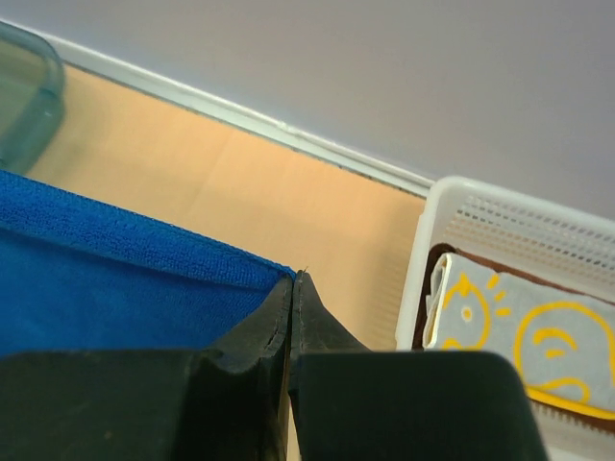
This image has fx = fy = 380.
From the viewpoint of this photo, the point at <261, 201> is 52.2 cm away.
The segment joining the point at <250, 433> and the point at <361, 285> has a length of 44.0 cm.
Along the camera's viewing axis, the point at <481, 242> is 49.6 cm out.
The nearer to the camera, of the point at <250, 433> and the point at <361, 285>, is the point at <250, 433>.
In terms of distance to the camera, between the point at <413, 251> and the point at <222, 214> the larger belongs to the point at <222, 214>.
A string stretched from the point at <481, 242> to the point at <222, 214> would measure 34.5 cm.
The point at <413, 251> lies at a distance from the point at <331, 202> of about 16.7 cm.
